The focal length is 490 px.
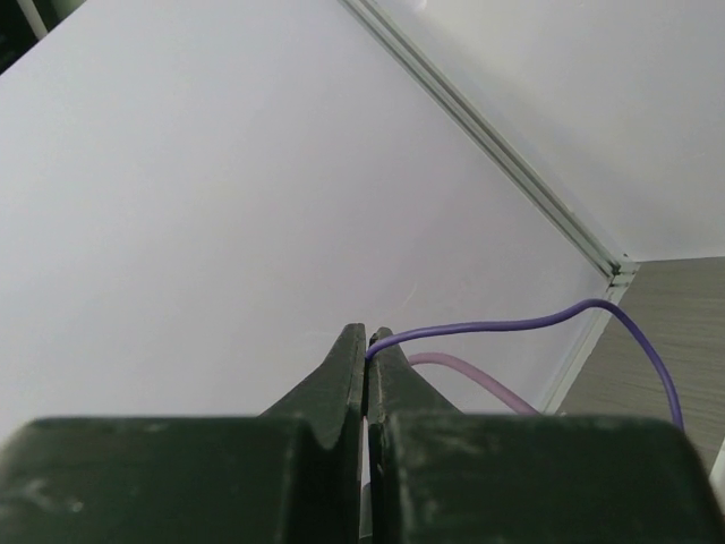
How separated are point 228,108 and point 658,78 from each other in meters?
0.589

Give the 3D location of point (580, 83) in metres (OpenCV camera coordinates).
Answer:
(0.307, -0.265, 0.679)

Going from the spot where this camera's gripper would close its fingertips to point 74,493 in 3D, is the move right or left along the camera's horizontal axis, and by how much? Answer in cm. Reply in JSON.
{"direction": "left", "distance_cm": 2.0}

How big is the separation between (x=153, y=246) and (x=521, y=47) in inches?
23.49

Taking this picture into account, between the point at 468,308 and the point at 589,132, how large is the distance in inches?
13.60

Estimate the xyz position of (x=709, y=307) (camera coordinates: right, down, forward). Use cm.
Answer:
(51.4, 5.3, 70.4)

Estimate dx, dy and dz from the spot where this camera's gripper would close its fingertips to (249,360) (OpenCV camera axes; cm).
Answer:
(-16.9, 11.3, 58.6)

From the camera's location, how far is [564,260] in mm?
941

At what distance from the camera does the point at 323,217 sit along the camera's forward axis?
2.569 ft

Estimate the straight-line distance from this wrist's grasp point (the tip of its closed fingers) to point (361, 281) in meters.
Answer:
0.651

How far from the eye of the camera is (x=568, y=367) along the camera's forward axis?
86.1 centimetres

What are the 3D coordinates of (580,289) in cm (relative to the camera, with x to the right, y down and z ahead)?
(43.1, 3.5, 95.2)

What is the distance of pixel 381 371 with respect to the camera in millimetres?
104

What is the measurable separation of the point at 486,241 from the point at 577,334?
26.3cm

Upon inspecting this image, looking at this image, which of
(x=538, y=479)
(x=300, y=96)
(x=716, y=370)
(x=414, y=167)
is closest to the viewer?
(x=538, y=479)

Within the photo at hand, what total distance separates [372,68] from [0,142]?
54.5cm

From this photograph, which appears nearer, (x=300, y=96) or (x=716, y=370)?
(x=716, y=370)

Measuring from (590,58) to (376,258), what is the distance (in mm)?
419

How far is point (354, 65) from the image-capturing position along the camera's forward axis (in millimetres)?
810

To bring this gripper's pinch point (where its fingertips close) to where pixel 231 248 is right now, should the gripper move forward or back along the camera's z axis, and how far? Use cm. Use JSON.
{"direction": "forward", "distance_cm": 58.5}

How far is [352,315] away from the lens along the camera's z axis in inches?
31.19

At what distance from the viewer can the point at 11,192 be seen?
645mm

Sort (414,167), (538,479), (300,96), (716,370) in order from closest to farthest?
(538,479), (716,370), (300,96), (414,167)

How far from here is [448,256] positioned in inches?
33.67

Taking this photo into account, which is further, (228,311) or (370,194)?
(370,194)

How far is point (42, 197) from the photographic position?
0.657 meters

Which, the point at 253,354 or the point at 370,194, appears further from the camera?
the point at 370,194
